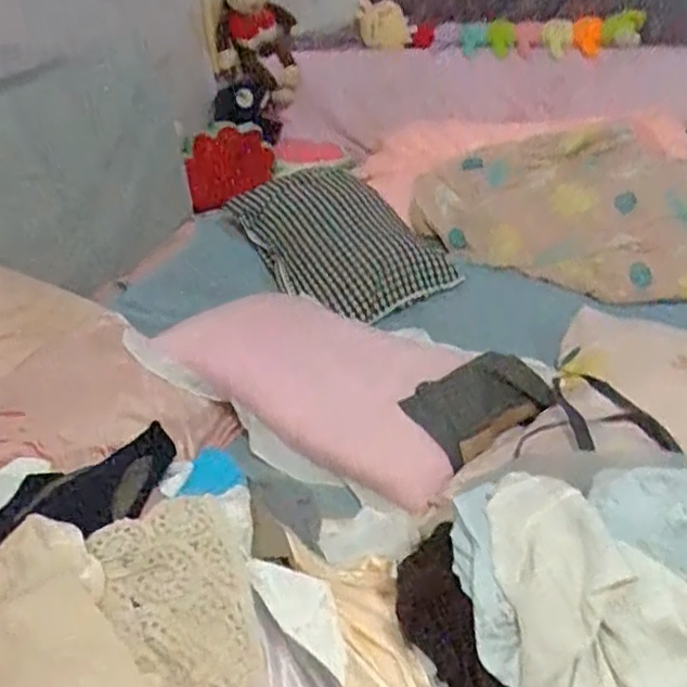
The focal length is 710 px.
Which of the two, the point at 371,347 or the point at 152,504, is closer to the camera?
the point at 152,504

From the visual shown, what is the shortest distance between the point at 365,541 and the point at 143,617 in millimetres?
355

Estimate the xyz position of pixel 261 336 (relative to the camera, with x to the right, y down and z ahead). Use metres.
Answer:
(-0.171, -0.015, 1.483)

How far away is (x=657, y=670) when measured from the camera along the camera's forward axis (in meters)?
0.705

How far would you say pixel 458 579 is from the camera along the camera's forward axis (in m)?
0.813

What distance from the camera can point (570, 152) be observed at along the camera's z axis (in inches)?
74.05

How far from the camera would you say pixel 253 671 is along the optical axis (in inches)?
27.05

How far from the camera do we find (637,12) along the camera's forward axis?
6.608 ft

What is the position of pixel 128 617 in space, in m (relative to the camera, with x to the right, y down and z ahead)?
(-0.215, 0.274, 0.709)

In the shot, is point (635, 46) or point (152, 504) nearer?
point (152, 504)

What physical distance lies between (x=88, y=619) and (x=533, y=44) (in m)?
2.151

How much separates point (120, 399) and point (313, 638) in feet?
2.029

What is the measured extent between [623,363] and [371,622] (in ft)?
2.619

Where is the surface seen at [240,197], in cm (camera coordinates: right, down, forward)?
(-29.2, -41.1, 199.6)

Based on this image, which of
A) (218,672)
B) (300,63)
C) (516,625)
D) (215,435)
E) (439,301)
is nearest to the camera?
(218,672)

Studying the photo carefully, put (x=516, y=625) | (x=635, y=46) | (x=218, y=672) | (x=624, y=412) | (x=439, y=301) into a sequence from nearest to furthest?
(x=218, y=672), (x=516, y=625), (x=624, y=412), (x=439, y=301), (x=635, y=46)

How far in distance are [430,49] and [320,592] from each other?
2059 millimetres

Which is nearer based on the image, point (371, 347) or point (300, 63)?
point (371, 347)

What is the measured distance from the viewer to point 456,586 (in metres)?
0.809

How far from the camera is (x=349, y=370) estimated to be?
1472 millimetres

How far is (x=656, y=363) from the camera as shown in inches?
52.21

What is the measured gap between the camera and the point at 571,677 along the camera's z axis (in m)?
0.726

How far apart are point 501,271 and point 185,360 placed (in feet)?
2.796
